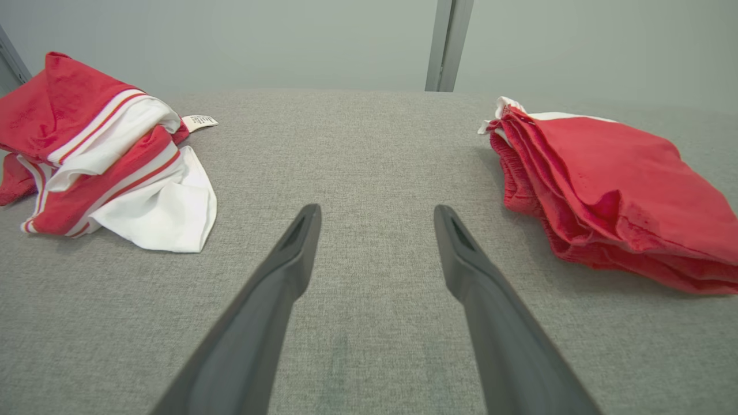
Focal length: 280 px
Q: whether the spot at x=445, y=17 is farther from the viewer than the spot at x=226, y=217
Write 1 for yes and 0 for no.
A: 1
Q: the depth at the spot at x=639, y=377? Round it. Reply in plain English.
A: I'd say 14 cm.
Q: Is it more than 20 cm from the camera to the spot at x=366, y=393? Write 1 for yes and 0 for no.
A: 0
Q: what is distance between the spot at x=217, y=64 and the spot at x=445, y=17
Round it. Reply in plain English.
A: That's roughly 53 cm.
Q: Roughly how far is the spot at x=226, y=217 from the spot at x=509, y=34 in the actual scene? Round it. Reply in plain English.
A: About 73 cm apart.
